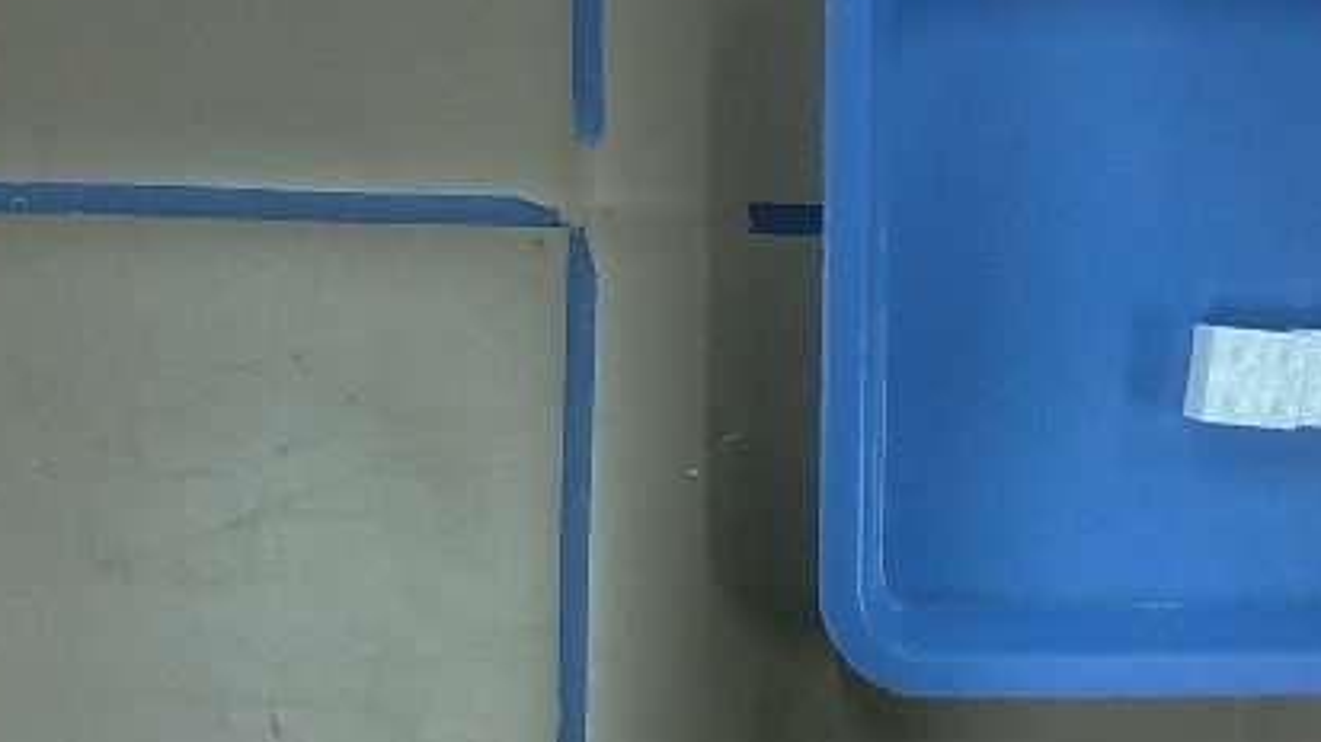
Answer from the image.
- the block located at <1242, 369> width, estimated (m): 0.036
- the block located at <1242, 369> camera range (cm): 49.2
